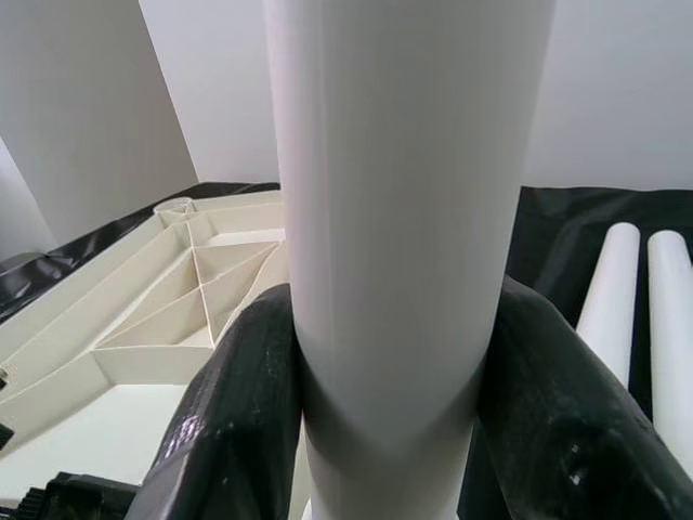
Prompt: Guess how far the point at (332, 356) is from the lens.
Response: 0.065 meters

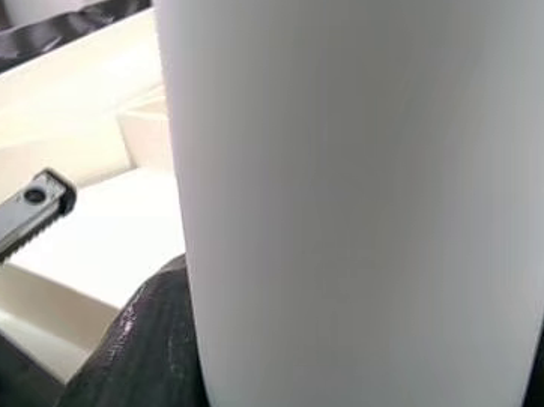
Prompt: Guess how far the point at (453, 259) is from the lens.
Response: 0.053 meters

